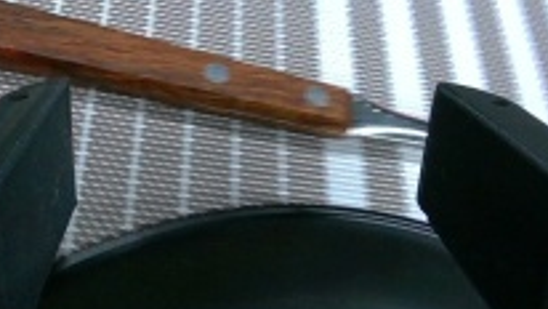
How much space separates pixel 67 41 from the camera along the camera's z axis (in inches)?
5.49

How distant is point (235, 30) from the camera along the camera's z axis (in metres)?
0.167

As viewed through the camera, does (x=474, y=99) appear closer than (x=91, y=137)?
Yes

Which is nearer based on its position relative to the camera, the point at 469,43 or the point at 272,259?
the point at 272,259

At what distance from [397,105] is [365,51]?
0.019 metres

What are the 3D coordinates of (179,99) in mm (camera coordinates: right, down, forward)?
(-25, -14, 149)

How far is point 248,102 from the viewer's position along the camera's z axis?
0.152 meters

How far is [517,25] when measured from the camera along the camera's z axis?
0.207 m

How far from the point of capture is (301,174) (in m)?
0.155

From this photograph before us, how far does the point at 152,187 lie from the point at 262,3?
0.069 metres

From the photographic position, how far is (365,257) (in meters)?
0.107

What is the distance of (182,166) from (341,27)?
0.071 meters

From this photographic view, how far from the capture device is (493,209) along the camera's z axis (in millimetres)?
90

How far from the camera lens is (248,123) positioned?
6.13 inches

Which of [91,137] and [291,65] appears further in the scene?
[291,65]

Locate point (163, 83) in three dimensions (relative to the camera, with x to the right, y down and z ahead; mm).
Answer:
(-29, -18, 145)

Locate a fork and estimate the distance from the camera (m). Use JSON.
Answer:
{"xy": [190, 73], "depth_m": 0.148}
